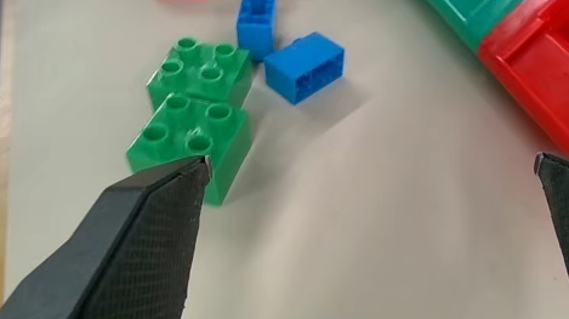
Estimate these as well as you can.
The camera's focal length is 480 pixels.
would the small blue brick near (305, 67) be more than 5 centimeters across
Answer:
no
